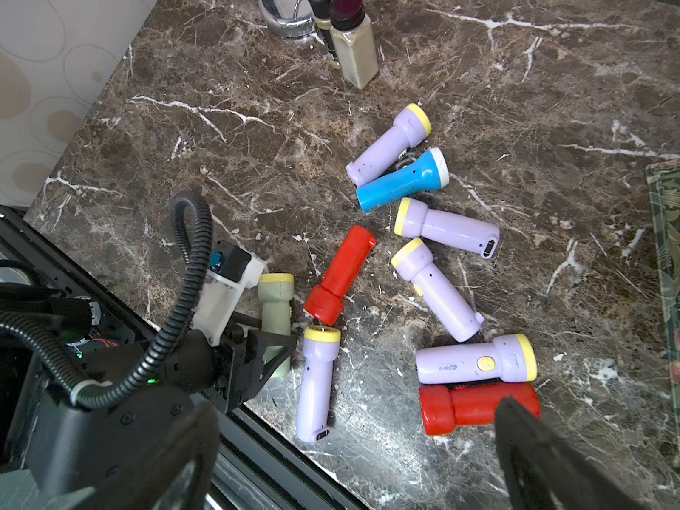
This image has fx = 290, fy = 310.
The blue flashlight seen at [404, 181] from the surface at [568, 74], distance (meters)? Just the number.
0.263
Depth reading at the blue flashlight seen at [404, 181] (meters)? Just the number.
0.353
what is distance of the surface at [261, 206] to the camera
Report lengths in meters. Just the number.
0.438
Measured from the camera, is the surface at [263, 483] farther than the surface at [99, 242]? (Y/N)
N
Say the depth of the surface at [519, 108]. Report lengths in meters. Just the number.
0.370
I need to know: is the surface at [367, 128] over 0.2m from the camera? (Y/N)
Y
